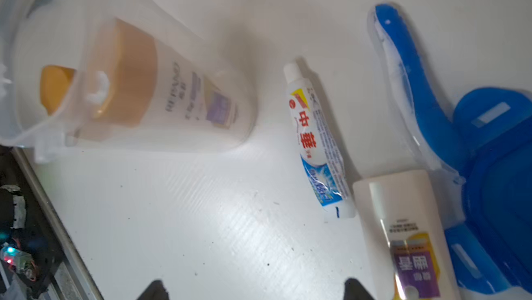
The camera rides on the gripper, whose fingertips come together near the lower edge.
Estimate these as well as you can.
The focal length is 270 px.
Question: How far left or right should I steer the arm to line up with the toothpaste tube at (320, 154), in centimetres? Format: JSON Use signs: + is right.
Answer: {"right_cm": 4.5}

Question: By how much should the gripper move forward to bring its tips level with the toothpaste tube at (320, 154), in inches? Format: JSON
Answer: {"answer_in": 3.7}

